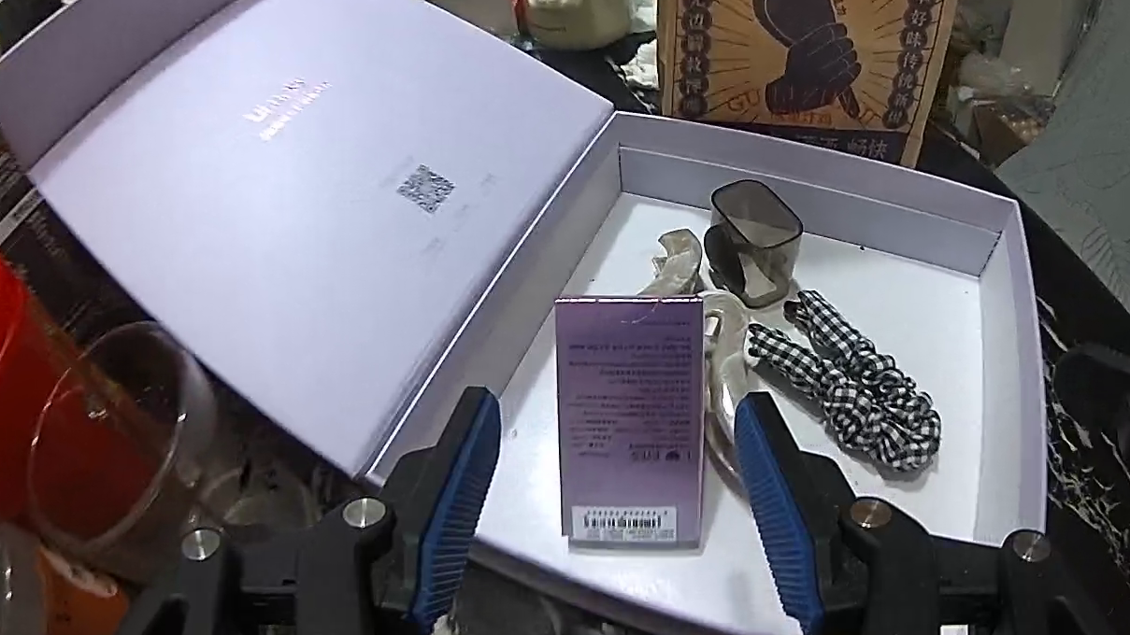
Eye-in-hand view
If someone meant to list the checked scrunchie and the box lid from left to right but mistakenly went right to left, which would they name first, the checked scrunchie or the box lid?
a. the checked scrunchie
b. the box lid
a. the checked scrunchie
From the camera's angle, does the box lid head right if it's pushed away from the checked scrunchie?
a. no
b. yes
a. no
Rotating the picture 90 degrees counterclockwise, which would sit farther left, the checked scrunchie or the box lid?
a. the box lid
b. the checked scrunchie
a. the box lid
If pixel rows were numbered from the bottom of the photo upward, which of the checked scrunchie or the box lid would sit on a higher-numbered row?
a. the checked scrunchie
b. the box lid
b. the box lid
